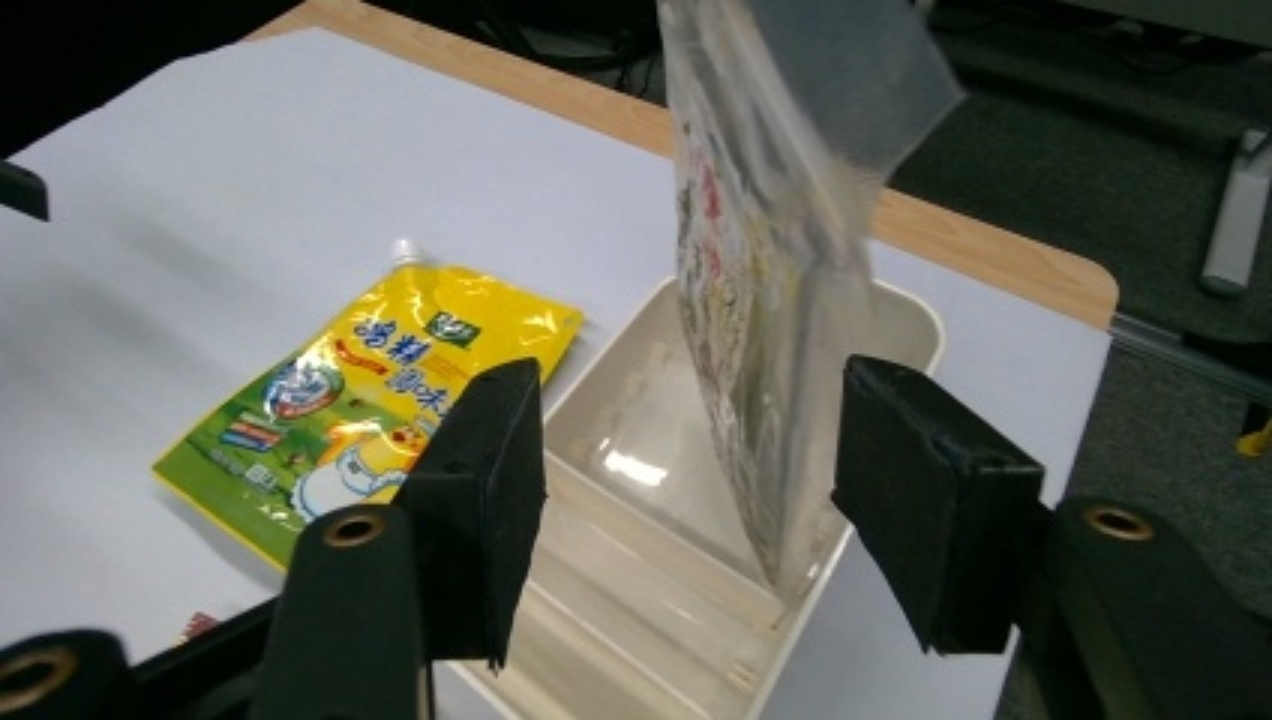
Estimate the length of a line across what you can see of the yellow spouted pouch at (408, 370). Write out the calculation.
Real size: about 20.4 cm
Endpoints: (214, 520), (516, 288)
Apparent size = sqrt((516 - 214)^2 + (520 - 288)^2) = 381 px
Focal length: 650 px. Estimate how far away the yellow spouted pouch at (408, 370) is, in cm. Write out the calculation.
Distance = focal length * real size / apparent size = 650 * 20.4 / 381 = 34.8 cm
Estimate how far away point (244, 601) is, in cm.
32.0
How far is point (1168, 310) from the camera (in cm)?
120.9
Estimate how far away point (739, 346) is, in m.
0.210
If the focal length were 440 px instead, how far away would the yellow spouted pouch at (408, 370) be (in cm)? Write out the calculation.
Distance = focal length * real size / apparent size = 440 * 20.4 / 381 = 23.6 cm
